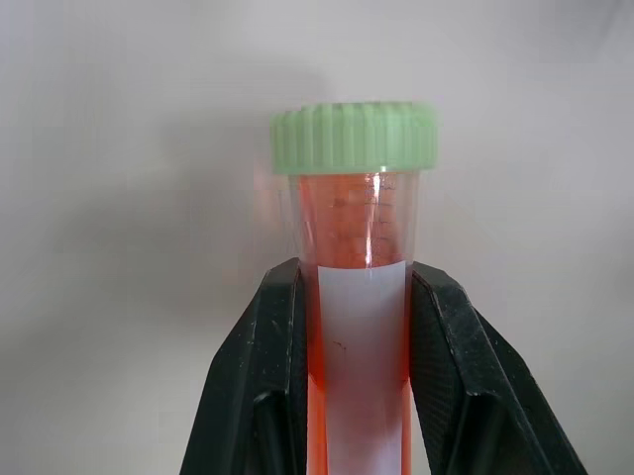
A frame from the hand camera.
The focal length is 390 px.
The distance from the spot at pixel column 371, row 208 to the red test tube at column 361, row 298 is 0.018 m.
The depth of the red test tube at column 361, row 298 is 0.079 m.
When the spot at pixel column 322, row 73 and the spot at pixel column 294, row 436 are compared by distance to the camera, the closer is the spot at pixel column 294, row 436.
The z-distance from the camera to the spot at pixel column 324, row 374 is 0.085 m.
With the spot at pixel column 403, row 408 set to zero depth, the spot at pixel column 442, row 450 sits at -0.021 m.
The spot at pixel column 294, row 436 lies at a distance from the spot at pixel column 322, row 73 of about 0.102 m.
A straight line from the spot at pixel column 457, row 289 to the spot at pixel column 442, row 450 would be 0.029 m long.
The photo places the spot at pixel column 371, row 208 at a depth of 0.077 m.
